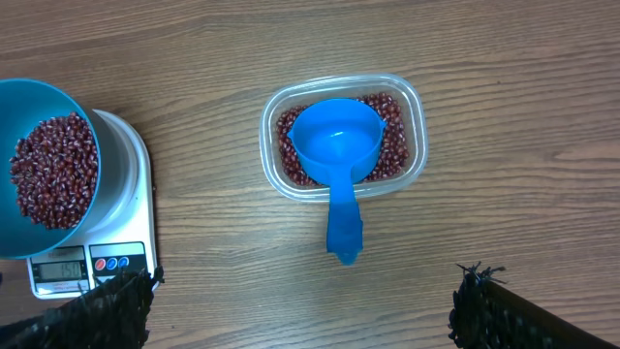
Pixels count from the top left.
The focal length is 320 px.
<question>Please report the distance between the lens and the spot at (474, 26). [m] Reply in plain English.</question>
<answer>The spot at (474, 26) sits about 0.375 meters away.</answer>
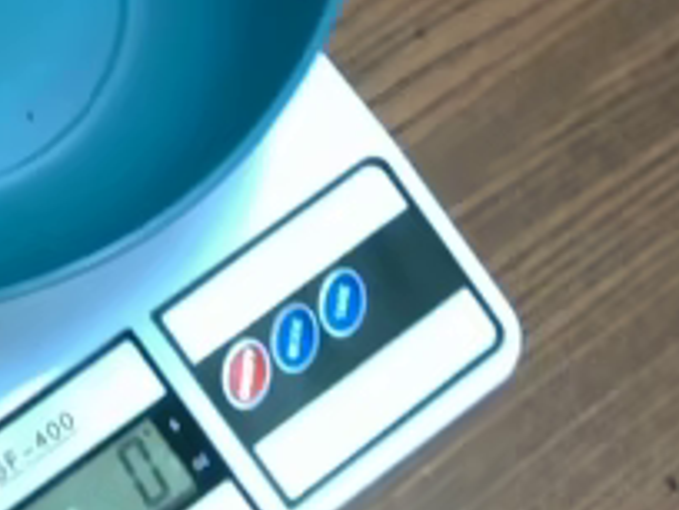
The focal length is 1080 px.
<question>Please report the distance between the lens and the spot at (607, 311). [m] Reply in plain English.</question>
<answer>The spot at (607, 311) sits about 0.299 meters away.</answer>
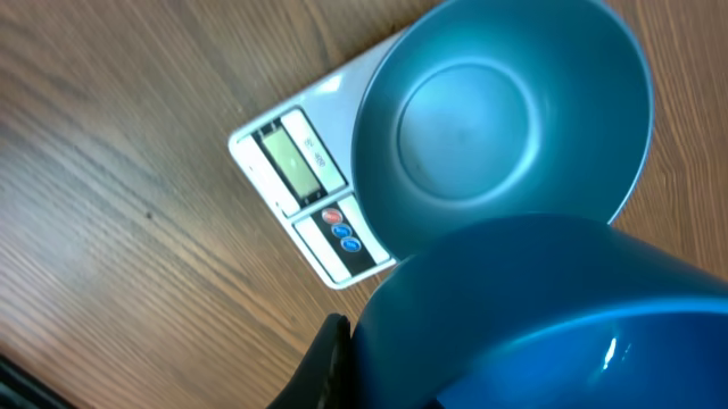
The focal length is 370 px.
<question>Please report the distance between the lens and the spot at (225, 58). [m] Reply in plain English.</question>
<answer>The spot at (225, 58) sits about 0.254 meters away.</answer>
